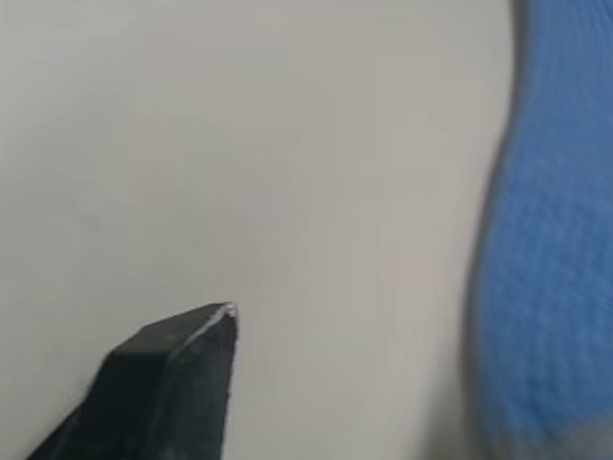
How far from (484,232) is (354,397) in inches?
1.89

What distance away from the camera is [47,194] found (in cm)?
12.7

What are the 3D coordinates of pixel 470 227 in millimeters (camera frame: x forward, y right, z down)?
(150, 32, -1)

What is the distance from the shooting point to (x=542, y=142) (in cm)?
16.9

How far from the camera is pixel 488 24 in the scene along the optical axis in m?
0.20

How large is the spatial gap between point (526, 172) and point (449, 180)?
0.059ft

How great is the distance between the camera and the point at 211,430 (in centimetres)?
8.2

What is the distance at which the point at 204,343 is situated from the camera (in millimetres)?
82

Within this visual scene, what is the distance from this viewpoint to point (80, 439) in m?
0.07

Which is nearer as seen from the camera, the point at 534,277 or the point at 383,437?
the point at 383,437

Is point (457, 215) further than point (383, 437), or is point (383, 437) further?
point (457, 215)

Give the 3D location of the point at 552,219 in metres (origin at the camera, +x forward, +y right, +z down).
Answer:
(0.154, 0.050, -0.002)

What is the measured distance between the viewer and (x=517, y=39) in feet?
0.64

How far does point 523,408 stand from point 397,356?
0.075 ft

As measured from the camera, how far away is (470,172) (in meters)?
0.16

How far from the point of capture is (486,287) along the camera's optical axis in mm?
138

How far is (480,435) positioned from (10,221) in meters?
0.08

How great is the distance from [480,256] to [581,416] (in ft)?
0.12

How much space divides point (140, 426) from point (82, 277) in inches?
2.32

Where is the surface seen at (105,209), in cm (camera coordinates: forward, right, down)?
(12.8, -3.2, -0.3)
